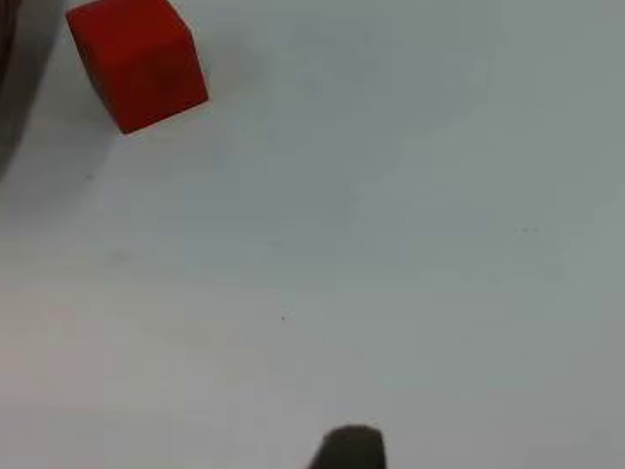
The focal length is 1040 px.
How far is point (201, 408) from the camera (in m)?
0.444
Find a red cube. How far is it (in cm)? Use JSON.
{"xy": [136, 48], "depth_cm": 51.4}
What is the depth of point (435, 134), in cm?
54.1
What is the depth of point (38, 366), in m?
0.459
